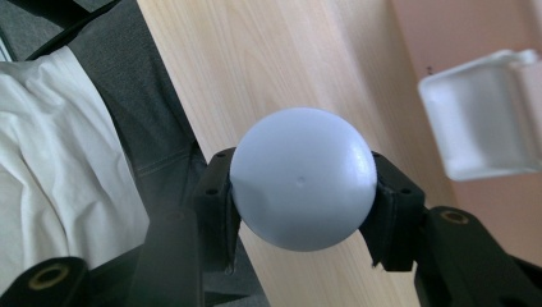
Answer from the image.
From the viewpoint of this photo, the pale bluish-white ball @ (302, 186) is 3.1 inches away.
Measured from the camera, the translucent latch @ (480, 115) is 4.4 inches away.
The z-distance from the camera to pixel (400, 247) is 3.0 inches.
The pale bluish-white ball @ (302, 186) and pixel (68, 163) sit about 11.7 inches from each other.
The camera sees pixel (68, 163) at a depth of 11.1 inches.
